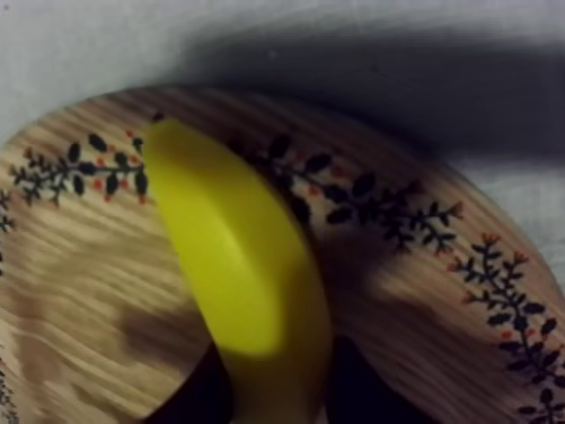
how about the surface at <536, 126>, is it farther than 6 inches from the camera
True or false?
False
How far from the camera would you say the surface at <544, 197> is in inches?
Approximately 4.4 inches
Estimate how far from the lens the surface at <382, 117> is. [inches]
Approximately 4.4 inches
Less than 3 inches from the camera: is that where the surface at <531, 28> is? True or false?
False
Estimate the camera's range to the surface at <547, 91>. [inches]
Approximately 4.0 inches
